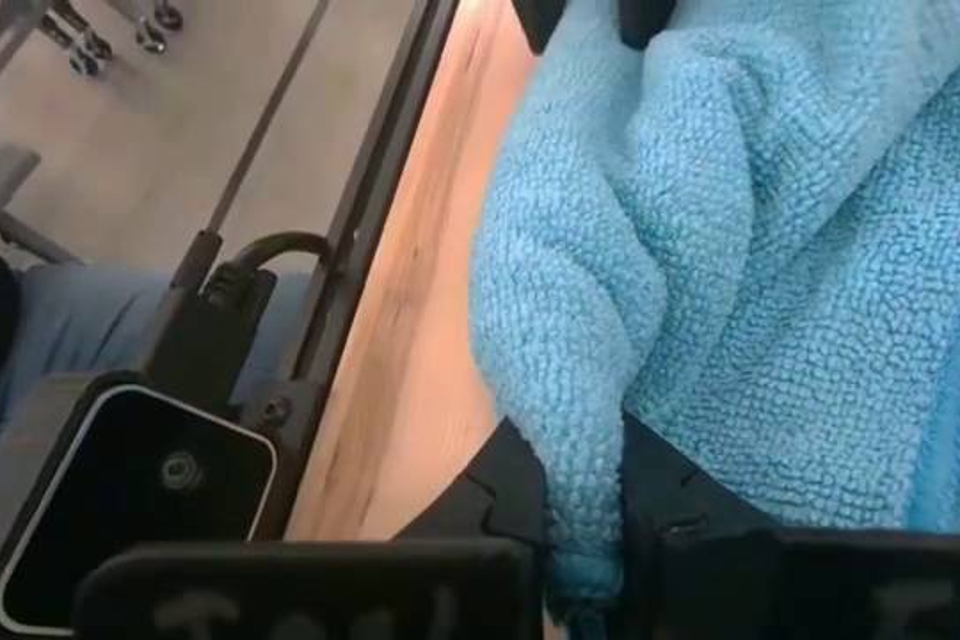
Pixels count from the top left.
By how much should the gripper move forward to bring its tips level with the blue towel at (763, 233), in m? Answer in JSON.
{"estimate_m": 0.015}
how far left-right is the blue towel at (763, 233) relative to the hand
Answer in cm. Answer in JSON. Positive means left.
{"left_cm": -4.1}
